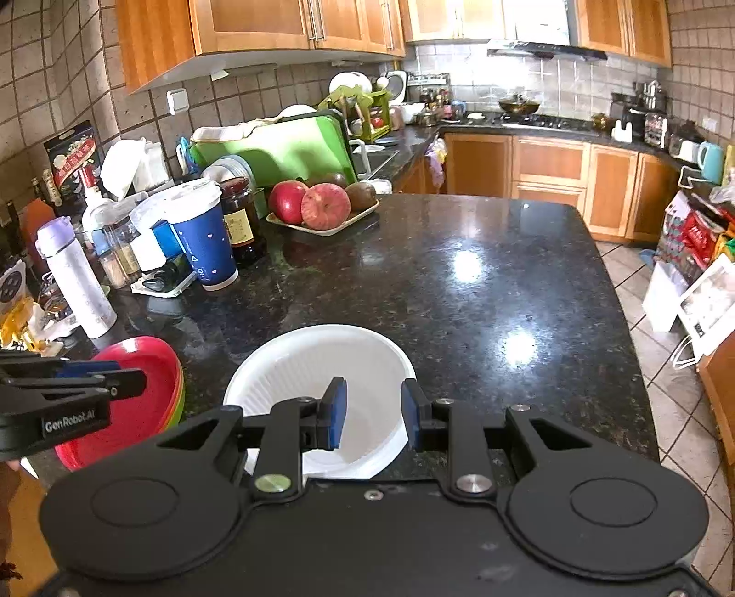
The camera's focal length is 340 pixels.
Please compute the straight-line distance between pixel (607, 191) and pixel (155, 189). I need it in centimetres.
About 271.3 cm apart.
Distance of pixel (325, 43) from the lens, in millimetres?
1082 mm, roughly.
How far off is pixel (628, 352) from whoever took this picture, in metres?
0.279 m or so.
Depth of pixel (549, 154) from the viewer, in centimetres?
207.7 cm from the camera.
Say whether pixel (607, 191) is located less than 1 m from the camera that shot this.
no
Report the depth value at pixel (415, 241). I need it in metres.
0.507 m from the camera.
